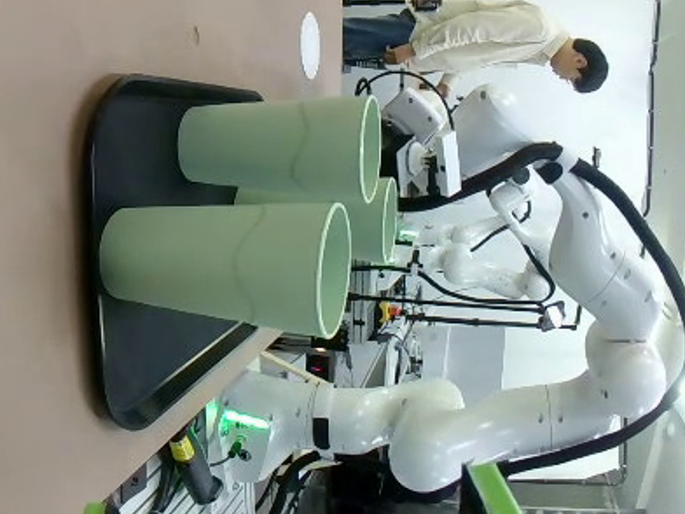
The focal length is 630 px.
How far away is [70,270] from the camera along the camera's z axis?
1.204ft

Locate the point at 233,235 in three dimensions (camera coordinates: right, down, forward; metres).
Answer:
(-0.063, -0.013, 0.362)

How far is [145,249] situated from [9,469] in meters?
0.156

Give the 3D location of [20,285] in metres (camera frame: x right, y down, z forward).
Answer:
(-0.175, 0.016, 0.316)

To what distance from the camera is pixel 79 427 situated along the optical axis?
384 mm

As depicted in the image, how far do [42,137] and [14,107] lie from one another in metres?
0.030

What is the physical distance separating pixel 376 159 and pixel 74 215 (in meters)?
0.240

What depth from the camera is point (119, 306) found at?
426mm

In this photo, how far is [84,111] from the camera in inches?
14.41

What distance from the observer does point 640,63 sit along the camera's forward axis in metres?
3.154

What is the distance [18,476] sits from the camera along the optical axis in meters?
0.319

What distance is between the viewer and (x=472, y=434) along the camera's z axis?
2.876 feet

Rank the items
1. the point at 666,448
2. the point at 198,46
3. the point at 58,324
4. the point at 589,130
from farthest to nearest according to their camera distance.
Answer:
1. the point at 666,448
2. the point at 589,130
3. the point at 198,46
4. the point at 58,324

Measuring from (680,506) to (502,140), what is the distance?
157.71 inches

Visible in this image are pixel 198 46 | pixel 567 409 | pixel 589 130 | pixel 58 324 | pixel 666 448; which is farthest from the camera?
pixel 666 448

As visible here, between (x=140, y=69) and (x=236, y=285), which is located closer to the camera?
(x=236, y=285)

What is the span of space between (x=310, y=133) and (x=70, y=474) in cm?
28.8

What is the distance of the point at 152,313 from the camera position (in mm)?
487

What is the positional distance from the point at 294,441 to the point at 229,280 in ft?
2.002

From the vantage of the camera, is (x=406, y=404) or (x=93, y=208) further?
(x=406, y=404)

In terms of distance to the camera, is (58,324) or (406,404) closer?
(58,324)

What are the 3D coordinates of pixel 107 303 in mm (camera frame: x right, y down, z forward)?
(-159, 32, 409)

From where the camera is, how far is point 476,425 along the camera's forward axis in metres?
0.880
